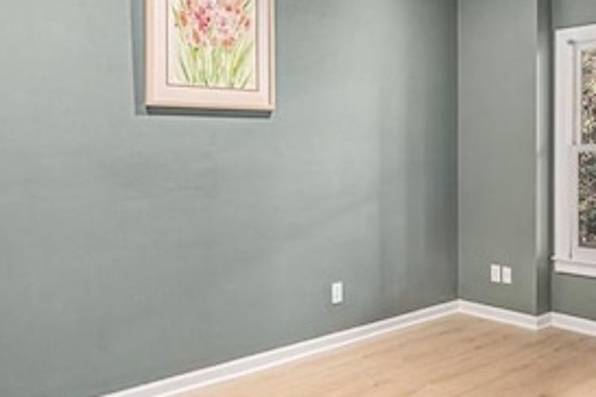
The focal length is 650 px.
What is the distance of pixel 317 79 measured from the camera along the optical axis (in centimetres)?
396

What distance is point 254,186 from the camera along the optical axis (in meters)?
3.70

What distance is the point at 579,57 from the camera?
4.29 metres

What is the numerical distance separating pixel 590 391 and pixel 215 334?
6.50ft

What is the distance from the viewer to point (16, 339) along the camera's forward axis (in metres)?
2.95

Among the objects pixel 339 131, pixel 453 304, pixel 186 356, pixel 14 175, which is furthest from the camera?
pixel 453 304

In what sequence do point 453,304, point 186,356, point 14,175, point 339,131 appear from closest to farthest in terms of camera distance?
1. point 14,175
2. point 186,356
3. point 339,131
4. point 453,304

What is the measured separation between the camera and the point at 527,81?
4.34 m

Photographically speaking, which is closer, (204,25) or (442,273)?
(204,25)

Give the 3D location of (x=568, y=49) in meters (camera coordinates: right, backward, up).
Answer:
(1.89, -4.29, 1.04)

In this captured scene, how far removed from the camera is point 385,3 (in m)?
4.30

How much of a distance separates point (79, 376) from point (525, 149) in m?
3.09

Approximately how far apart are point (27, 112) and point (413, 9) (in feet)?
8.88

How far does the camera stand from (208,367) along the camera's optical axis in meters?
3.56

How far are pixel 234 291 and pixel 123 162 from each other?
95cm

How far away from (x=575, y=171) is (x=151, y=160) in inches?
112

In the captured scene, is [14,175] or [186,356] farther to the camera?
[186,356]

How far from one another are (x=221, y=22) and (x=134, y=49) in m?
0.50

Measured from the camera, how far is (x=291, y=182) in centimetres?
387

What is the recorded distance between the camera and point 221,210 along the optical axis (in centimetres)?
357

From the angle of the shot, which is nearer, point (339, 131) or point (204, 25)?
point (204, 25)

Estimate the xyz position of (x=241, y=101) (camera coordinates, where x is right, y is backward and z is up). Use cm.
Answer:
(-30, -354, 54)

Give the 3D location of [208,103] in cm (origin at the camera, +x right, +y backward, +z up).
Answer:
(-45, -342, 50)
